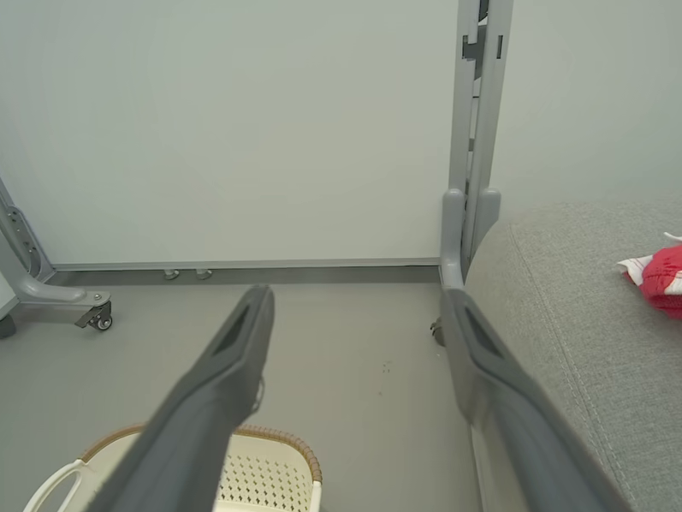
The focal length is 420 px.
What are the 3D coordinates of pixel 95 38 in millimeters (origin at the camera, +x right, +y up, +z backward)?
(-427, 379, -723)

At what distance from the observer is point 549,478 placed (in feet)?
0.20

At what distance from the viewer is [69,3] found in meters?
0.70

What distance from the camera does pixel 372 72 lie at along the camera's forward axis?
71.8 centimetres

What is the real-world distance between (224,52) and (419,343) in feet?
2.06

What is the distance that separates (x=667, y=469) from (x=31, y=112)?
1.06m

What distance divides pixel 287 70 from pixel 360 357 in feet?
1.73

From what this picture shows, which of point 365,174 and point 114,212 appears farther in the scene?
point 114,212

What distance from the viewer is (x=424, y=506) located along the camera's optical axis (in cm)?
54.5

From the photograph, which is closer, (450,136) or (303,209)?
(450,136)

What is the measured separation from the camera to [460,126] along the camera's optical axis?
0.75 m

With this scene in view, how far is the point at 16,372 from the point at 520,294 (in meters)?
0.95

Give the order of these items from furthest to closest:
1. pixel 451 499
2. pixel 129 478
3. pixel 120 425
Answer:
pixel 120 425 > pixel 451 499 > pixel 129 478

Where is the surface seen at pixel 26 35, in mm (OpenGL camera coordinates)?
(-558, 391, -728)

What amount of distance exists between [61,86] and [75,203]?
0.25m

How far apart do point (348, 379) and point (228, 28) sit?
63.2cm

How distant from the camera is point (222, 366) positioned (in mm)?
84

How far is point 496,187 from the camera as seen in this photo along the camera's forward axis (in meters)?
0.80

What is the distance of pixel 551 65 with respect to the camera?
682mm

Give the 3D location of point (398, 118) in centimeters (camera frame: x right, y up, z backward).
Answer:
(10.3, 24.6, -75.5)

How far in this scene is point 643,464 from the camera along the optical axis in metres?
0.24

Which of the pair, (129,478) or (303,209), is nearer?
(129,478)

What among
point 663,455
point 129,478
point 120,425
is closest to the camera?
point 129,478
